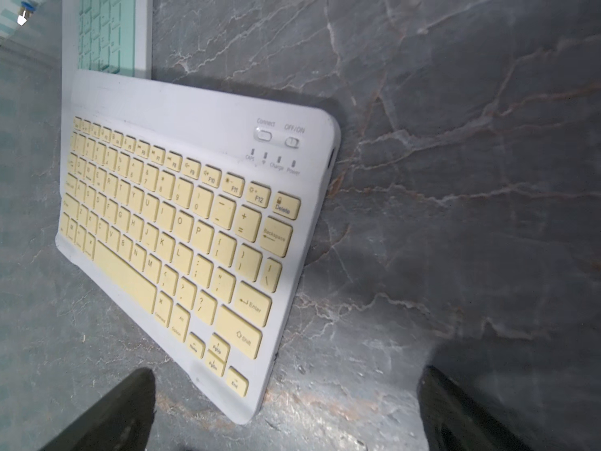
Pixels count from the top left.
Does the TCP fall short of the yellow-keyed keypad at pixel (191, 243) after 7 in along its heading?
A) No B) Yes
A) No

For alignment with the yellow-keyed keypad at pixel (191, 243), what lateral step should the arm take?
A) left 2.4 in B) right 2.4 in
A) left 2.4 in

